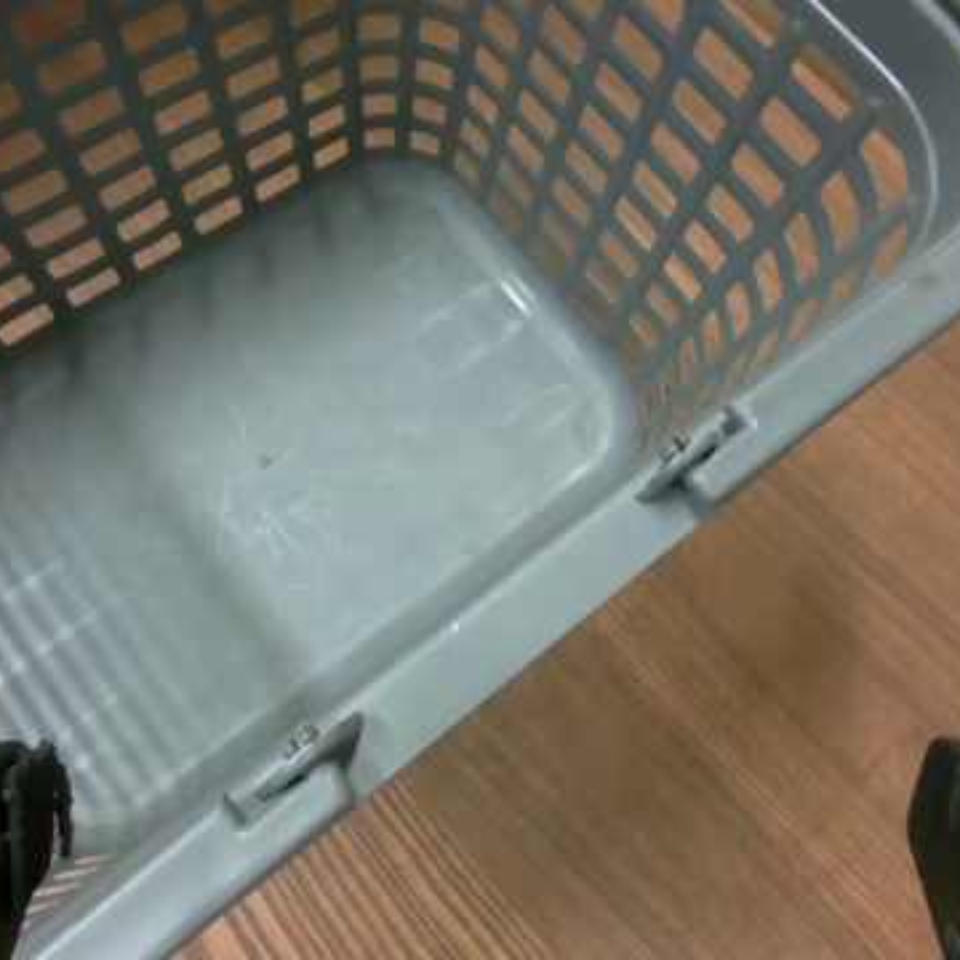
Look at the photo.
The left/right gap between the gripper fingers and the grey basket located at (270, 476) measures 10.4 cm to the left.
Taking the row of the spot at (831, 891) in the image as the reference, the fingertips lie above it.
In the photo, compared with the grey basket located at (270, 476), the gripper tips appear lower.
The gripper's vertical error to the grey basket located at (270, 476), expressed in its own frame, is 11.5 cm down.
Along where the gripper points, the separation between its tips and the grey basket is 31.7 cm.
